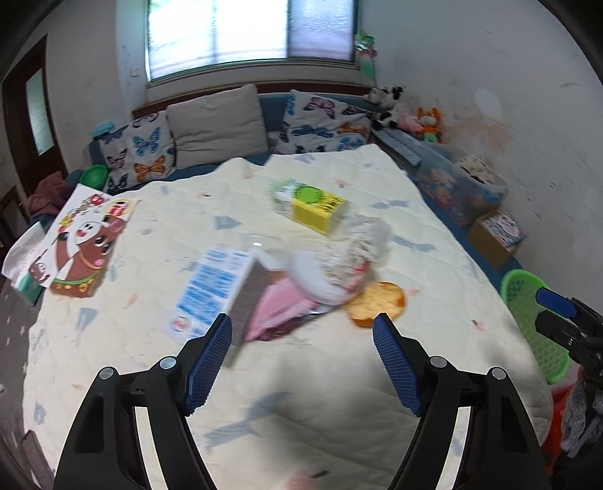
Query: In the camera image, which way does the gripper travel when it goes straight from the orange peel over to the pink wrapper: left or right?
Result: left
Query: Of the two upright gridlines in a rule-of-thirds overlay, which one, left or right, is closer to the blue-and-white carton at (211, 290)?
Result: left
Query: Reading the objects left to right like words in a sentence, does the pink wrapper come before or after the orange peel?
Result: before
